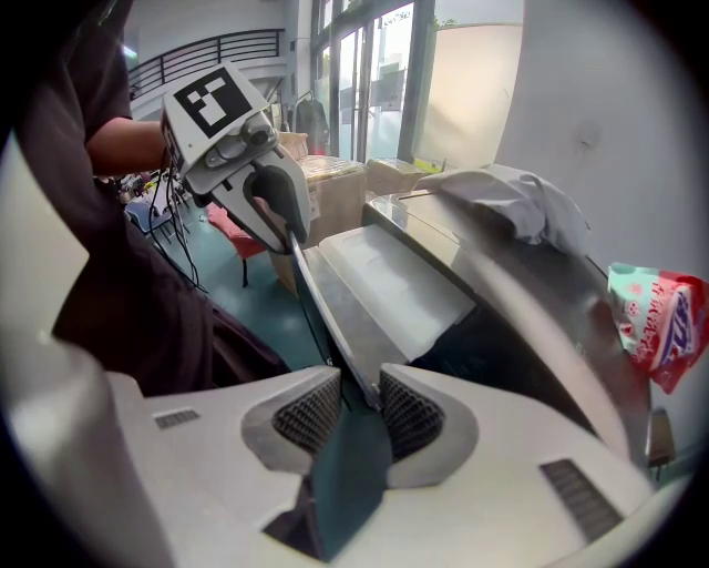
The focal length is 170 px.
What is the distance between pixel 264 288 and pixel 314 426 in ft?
4.059

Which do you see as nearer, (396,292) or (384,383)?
(384,383)

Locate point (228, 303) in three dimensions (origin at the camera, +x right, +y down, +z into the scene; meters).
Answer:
(-0.952, 0.152, 1.013)

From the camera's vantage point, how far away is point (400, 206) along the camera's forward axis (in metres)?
0.227

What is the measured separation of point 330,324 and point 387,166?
1.368 m

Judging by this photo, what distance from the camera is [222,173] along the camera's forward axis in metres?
0.112

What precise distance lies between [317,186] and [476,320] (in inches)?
22.03

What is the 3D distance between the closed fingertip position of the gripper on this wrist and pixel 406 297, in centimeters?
7.4

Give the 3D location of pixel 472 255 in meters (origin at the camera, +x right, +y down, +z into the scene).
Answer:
(0.120, -0.029, 0.159)

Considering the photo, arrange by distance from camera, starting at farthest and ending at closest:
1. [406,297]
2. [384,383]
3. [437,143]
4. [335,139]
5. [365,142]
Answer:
[335,139], [365,142], [437,143], [406,297], [384,383]

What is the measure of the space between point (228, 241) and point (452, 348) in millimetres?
2052

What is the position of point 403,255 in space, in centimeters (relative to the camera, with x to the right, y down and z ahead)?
(4.8, -3.0, 18.3)

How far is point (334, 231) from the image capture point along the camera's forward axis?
2.163 feet

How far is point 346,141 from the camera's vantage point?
1962 mm

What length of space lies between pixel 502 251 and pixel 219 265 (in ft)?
5.949

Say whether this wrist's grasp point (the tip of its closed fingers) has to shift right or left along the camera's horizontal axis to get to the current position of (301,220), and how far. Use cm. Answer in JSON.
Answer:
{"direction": "left", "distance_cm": 6.1}

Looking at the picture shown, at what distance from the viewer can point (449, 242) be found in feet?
0.565

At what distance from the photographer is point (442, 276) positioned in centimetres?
15.9

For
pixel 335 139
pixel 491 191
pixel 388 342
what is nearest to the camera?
pixel 388 342

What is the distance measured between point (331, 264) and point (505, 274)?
7.52 inches

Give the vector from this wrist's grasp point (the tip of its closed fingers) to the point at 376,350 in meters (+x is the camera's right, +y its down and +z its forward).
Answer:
(0.019, -0.001, 0.015)

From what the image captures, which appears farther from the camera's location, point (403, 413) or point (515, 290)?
point (515, 290)

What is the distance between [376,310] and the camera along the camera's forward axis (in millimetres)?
141

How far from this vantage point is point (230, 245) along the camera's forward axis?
1.422 metres

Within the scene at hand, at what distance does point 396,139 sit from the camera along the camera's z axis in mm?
1349

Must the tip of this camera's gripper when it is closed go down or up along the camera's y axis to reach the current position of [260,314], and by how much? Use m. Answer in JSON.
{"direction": "down", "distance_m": 0.157}

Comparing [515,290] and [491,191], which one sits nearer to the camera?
[515,290]
